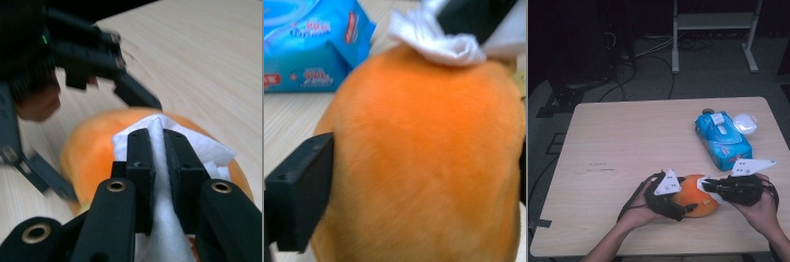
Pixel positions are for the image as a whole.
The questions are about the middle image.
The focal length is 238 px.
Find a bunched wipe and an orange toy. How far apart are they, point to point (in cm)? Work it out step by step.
Bunched wipe: pixel (443, 41), depth ≈ 8.3 cm
Orange toy: pixel (427, 164), depth ≈ 7.3 cm
Offset across the image ≈ 4.2 cm
Depth offset = 8.3 − 7.3 = 1.0 cm
Straight-line distance = √(offset across the image² + depth offset²) = √(4.2² + 1.0²) = 4.3 cm
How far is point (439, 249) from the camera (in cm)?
6.9
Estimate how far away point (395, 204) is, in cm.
7.2
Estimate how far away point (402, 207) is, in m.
0.07
